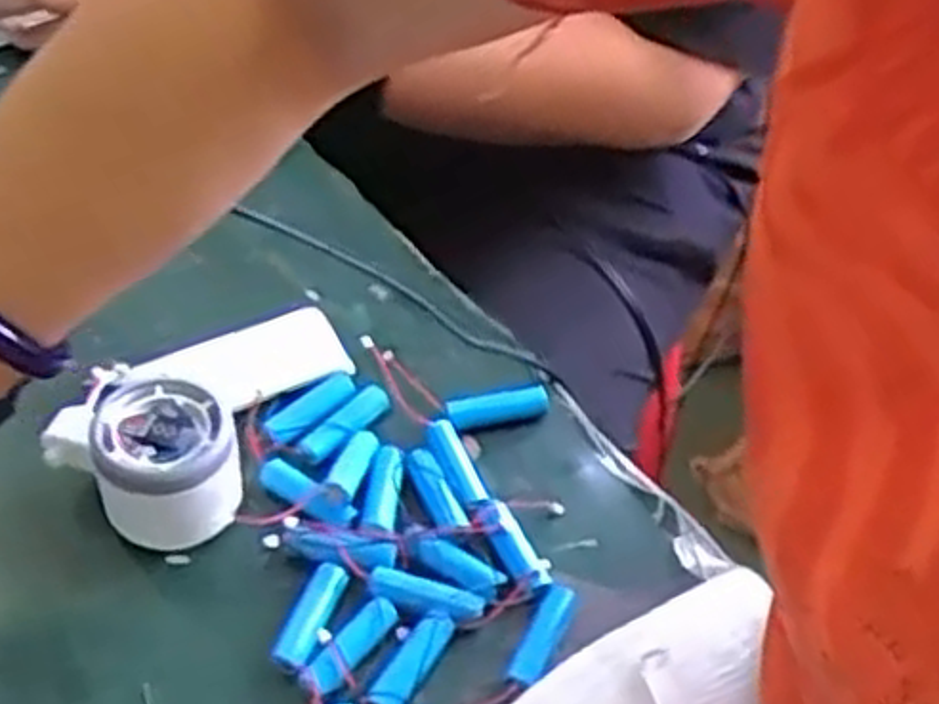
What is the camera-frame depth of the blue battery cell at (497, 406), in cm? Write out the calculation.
Edge pixels: (446, 418), (550, 399)
True size parallel to the image plane ≈ 5.1 cm
Size in the image = √((550 - 446)² + (418 - 399)²) = 106 px
Focal length ≈ 1230 px
Depth = focal length · true size / size in the image = 1230 · 5.1 / 106 = 59.2 cm
